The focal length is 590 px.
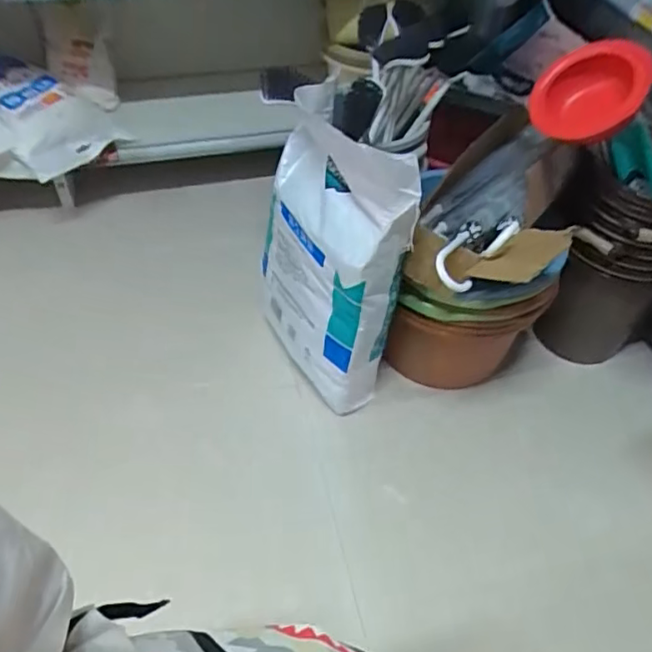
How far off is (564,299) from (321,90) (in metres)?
0.683

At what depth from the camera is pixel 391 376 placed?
4.213 ft

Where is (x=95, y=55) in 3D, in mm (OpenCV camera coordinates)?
(-697, -819, 1784)

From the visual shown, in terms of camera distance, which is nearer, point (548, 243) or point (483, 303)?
point (548, 243)

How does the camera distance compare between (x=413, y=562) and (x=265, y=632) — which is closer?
(x=265, y=632)

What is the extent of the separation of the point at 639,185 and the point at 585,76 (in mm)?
282

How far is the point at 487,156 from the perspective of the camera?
113.5cm

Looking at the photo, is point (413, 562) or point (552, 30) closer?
point (552, 30)

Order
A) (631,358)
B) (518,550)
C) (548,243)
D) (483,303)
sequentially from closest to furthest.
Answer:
(548,243) < (483,303) < (518,550) < (631,358)

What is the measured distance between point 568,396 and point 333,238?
0.590 metres

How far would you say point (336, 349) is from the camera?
110.7 centimetres

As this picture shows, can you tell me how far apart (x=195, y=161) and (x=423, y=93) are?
698 mm

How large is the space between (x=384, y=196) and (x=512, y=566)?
78.7 centimetres

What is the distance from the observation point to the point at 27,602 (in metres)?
0.301

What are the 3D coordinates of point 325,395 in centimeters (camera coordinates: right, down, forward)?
(-0.1, 14.3, 121.5)

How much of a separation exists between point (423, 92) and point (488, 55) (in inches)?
10.12

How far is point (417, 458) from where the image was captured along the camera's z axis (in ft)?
3.974

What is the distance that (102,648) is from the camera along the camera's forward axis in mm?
395

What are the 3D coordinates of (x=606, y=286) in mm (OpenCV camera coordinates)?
(592, -84, 1245)

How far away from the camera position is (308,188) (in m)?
1.081

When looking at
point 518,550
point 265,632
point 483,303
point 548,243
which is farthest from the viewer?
point 518,550

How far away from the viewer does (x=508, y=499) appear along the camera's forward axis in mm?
1193

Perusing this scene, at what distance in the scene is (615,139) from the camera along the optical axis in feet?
3.414
